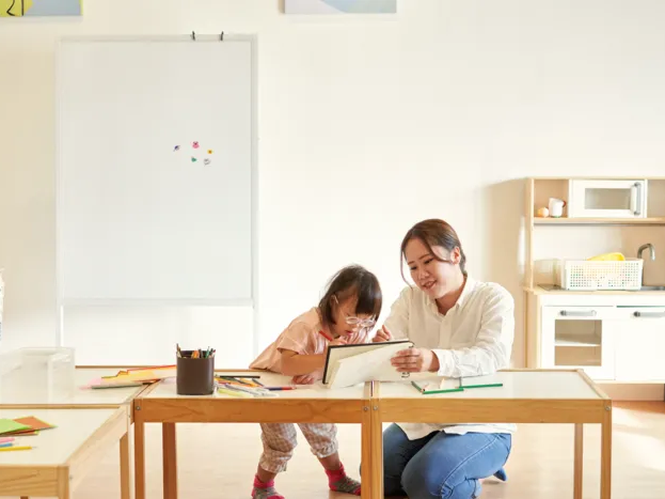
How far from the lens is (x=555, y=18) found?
4.60 m

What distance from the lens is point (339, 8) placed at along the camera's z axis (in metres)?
4.56

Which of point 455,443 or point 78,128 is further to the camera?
point 78,128

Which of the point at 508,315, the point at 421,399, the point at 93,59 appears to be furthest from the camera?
the point at 93,59

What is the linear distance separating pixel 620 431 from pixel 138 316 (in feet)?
8.21

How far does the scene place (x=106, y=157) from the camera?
4.30 meters

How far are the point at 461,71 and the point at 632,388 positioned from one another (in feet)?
6.30

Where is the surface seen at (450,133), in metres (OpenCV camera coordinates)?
(0.63, -0.61, 4.64)

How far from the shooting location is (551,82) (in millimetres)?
4622

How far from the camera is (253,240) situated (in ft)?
14.0

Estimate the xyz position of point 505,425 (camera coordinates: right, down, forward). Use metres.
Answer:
(0.57, 0.58, 2.88)

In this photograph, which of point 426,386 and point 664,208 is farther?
point 664,208

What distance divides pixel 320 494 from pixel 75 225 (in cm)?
196

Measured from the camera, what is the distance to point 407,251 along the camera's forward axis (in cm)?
271

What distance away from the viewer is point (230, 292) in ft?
14.1

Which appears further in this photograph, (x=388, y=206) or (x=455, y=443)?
(x=388, y=206)

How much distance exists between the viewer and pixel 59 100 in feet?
14.0

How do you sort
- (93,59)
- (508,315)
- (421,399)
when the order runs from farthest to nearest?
(93,59)
(508,315)
(421,399)

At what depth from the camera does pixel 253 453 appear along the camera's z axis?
3700mm

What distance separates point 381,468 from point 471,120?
9.10ft

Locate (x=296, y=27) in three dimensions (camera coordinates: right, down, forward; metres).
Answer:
(-0.19, -1.16, 4.60)

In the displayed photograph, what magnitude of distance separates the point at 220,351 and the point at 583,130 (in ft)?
7.39

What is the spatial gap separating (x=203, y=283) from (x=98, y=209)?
63 cm
